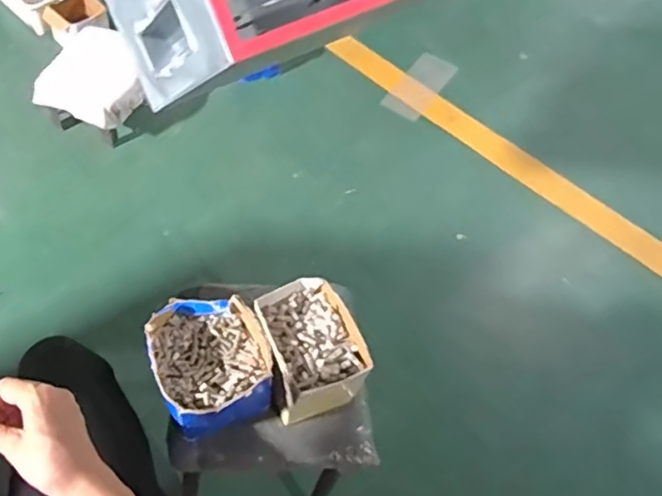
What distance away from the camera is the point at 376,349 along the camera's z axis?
4.401ft

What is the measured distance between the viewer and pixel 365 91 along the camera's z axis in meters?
1.73

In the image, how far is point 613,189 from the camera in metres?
1.96

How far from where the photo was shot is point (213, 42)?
58.7cm

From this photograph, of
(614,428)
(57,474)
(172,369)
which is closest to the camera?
(57,474)

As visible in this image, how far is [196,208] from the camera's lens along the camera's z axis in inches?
56.13

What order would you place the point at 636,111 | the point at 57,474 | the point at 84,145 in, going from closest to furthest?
the point at 57,474, the point at 84,145, the point at 636,111

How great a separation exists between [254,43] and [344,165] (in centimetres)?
102.0

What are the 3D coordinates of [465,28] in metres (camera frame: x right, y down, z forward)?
(0.455, -0.770, 2.159)

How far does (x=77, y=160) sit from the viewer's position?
149.4cm

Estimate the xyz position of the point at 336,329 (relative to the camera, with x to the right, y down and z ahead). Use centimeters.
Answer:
(0.4, 10.4, 75.9)

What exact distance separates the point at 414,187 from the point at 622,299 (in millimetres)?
544

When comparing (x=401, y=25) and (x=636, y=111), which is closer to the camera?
(x=636, y=111)

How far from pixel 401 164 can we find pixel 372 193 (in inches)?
5.61

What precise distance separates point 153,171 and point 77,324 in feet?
1.52

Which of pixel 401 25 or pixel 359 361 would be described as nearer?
pixel 359 361

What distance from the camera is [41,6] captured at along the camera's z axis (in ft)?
5.26

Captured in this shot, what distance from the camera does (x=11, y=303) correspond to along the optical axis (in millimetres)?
1237

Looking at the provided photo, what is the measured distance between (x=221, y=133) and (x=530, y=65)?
1.08m

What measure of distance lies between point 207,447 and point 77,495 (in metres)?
0.36

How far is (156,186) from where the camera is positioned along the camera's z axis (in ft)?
4.80

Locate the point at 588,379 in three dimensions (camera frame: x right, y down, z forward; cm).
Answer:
(56.9, 29.8, 142.5)

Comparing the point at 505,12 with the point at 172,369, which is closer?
the point at 172,369
